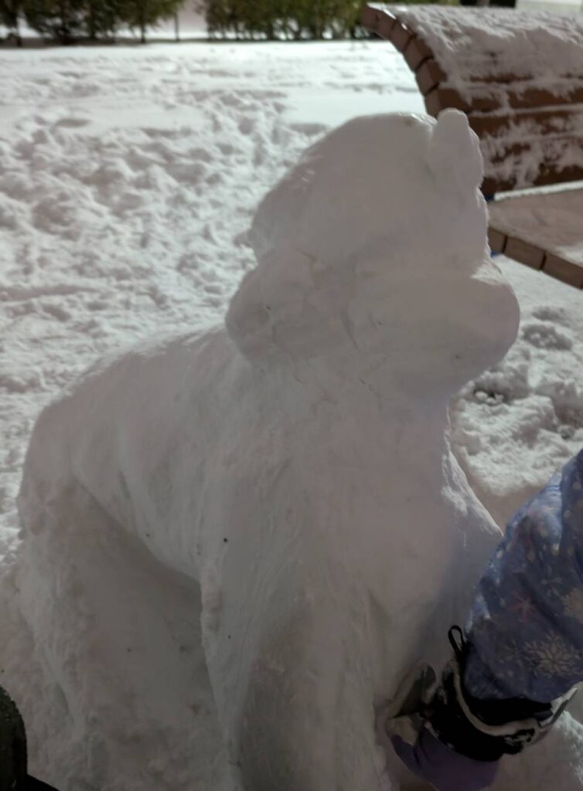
Question: Would the snow sculpture head make it through a 50 cm-wide passage? Reply YES or NO.
Answer: YES

Question: Camera-to-black glove range?
Answer: The black glove is at a depth of 125 cm.

Question: Can I get the width of the snow sculpture ear near 274,307?
Answer: The width across the snow sculpture ear near 274,307 works out to 8 cm.

Question: What's the black glove's width?
Answer: To grasp the black glove, the gripper must open about 12 cm.

